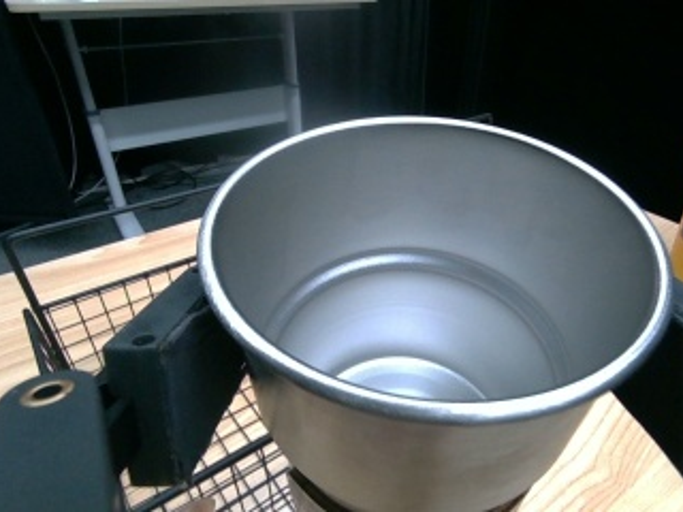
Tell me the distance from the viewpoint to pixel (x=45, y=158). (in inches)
Depth: 54.3 in.
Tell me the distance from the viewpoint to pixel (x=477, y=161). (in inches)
Depth: 4.1 in.
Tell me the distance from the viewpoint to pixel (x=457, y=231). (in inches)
Depth: 4.6 in.
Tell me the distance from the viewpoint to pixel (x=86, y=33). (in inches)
Depth: 64.1 in.
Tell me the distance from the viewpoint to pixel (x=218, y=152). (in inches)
Depth: 86.9 in.
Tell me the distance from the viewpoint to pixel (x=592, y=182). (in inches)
Depth: 3.4 in.
